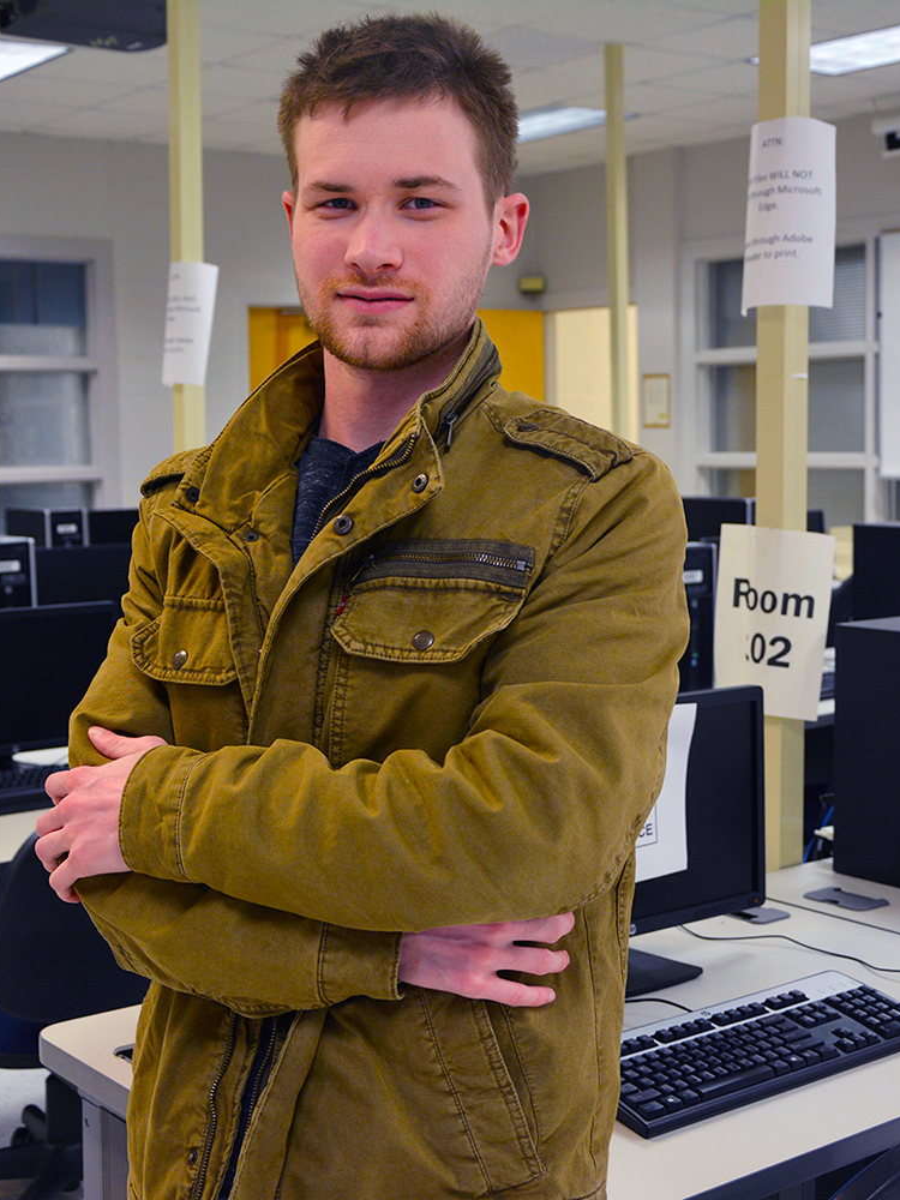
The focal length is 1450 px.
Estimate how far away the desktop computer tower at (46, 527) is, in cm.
684.8
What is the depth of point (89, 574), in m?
5.395
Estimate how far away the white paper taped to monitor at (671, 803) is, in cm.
211.7
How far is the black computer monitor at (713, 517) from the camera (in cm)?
603.9
